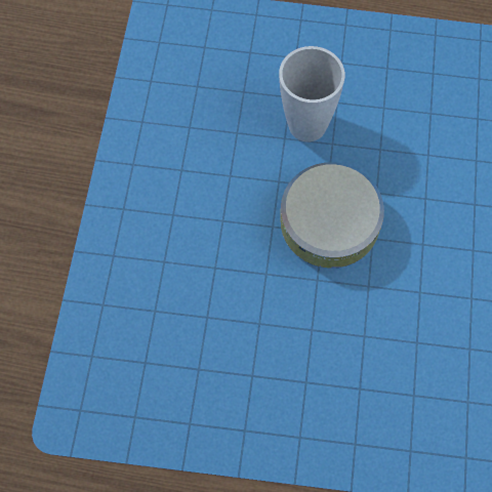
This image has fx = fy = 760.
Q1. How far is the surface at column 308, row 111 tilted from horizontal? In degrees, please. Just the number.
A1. 86

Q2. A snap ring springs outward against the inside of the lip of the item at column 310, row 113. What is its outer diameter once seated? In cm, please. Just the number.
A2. 4.8

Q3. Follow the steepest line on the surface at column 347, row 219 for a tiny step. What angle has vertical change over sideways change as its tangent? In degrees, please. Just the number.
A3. 0

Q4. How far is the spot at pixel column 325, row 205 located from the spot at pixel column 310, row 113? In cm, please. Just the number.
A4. 7.6

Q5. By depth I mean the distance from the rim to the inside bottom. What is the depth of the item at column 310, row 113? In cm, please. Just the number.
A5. 7.8

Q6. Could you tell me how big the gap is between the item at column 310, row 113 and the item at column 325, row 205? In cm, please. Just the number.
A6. 3.2

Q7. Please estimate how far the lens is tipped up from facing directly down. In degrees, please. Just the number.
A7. 21

